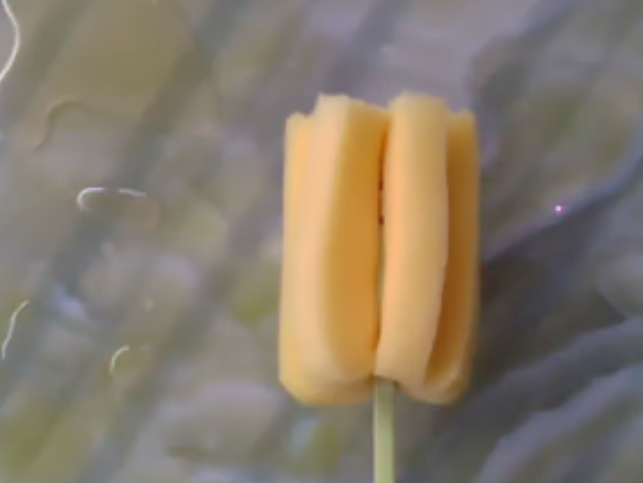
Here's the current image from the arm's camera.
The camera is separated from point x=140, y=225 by 311 millimetres.
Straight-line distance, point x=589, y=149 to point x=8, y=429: 191 millimetres.
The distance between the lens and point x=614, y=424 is 294 millimetres.
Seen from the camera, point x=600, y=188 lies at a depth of 291 millimetres.
